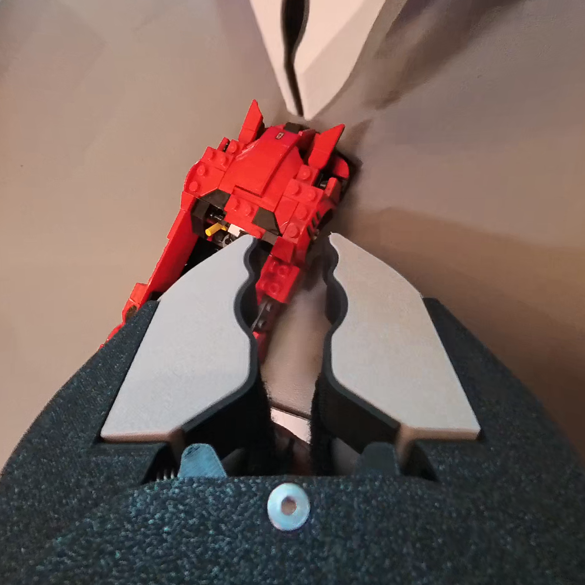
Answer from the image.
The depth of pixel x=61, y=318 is 8.6 inches.
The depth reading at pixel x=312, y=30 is 3.9 inches.
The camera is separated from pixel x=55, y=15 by 10.2 inches.
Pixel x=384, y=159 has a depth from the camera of 6.0 inches.
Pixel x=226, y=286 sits 3.9 inches from the camera.
